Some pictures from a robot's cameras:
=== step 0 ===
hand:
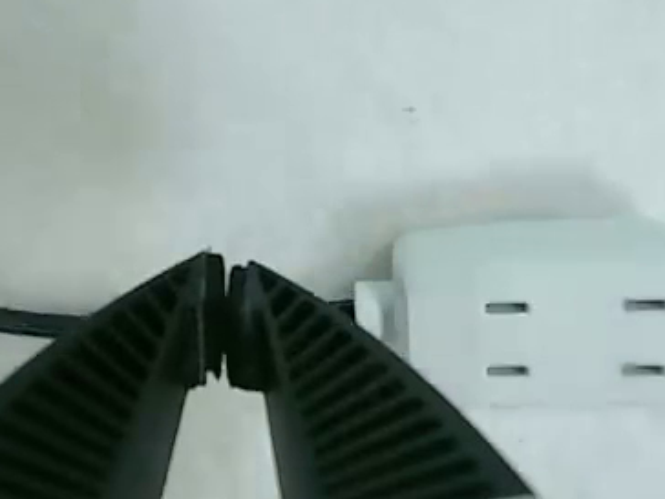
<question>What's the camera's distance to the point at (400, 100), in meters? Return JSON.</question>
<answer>{"estimate_m": 0.150}</answer>
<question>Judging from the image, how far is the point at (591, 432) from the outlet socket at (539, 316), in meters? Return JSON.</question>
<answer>{"estimate_m": 0.038}</answer>
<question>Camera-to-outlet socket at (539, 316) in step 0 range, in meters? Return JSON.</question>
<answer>{"estimate_m": 0.152}</answer>
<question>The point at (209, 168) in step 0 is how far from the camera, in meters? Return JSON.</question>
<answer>{"estimate_m": 0.154}</answer>
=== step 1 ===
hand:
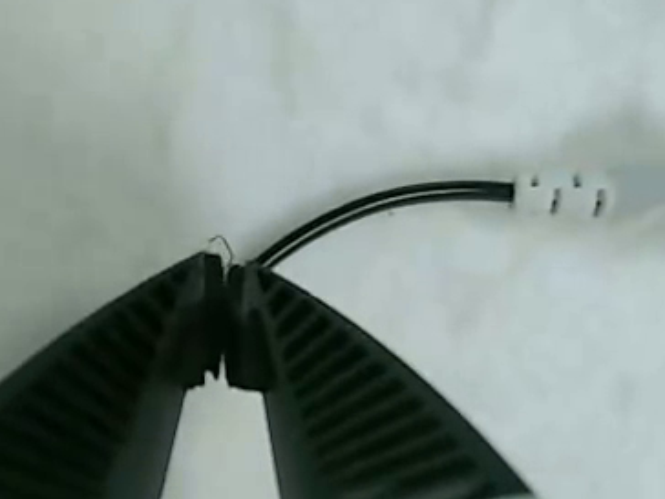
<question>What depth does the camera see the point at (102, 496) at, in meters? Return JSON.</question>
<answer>{"estimate_m": 0.087}</answer>
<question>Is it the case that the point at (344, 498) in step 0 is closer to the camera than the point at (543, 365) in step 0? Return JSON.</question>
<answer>{"estimate": true}</answer>
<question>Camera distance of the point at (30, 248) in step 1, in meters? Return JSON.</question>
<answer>{"estimate_m": 0.147}</answer>
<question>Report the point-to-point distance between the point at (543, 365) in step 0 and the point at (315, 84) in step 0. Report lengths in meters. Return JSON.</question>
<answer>{"estimate_m": 0.066}</answer>
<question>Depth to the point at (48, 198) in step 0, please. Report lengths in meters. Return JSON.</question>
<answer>{"estimate_m": 0.156}</answer>
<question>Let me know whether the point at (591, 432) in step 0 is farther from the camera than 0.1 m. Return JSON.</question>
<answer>{"estimate": true}</answer>
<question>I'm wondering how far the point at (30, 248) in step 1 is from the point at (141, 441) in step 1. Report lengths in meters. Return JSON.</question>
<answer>{"estimate_m": 0.062}</answer>
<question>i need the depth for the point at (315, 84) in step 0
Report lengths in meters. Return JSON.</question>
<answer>{"estimate_m": 0.148}</answer>
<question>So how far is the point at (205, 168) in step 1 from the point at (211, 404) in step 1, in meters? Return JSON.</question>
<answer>{"estimate_m": 0.043}</answer>
